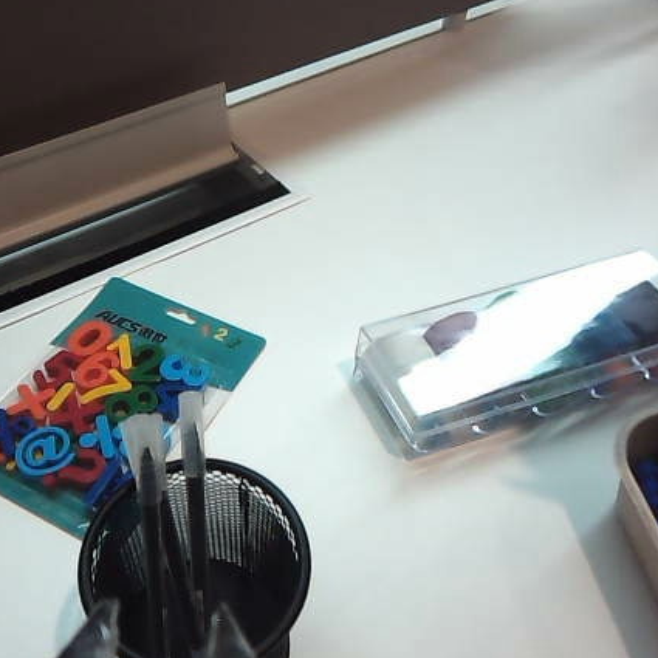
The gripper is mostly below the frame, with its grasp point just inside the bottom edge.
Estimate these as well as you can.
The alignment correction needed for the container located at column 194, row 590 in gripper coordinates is 0.8 centimetres left and 15.8 centimetres down.
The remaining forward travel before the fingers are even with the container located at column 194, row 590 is 15.3 centimetres.
